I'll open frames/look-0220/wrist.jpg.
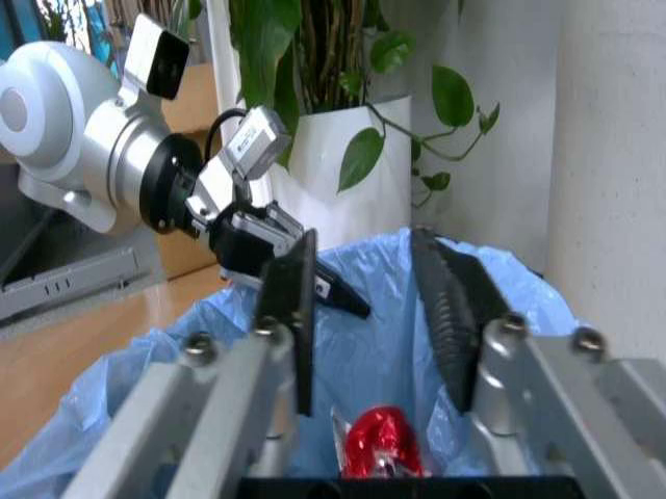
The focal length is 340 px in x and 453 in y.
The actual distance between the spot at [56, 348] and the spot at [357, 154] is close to 1003 mm.
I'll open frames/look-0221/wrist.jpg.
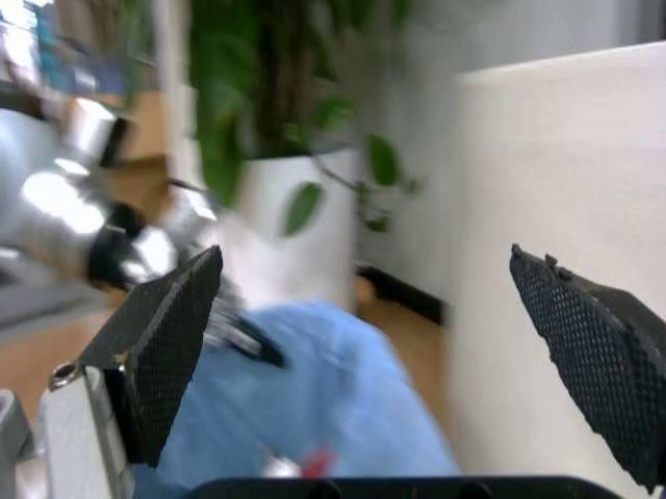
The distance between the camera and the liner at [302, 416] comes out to 338 mm.
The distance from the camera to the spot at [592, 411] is 86 mm.
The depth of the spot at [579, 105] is 204 mm.
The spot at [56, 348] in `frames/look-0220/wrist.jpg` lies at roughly 974 mm from the camera.
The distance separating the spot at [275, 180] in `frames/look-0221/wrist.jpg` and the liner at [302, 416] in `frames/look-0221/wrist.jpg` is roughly 468 mm.
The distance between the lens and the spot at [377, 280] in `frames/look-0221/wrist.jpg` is 1205 mm.
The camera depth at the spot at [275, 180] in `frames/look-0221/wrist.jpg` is 729 mm.
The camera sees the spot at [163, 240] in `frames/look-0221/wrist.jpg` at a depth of 310 mm.
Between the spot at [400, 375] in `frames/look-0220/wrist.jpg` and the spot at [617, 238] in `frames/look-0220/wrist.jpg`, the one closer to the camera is the spot at [617, 238] in `frames/look-0220/wrist.jpg`.
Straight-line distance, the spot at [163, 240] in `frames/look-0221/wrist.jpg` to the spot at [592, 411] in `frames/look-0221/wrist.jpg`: 318 mm.
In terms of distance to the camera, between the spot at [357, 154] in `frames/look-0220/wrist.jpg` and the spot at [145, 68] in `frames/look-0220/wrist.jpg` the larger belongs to the spot at [357, 154] in `frames/look-0220/wrist.jpg`.
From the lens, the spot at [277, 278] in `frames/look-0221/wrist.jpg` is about 804 mm away.
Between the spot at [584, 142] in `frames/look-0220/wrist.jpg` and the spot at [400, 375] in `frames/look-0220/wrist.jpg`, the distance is 201 mm.
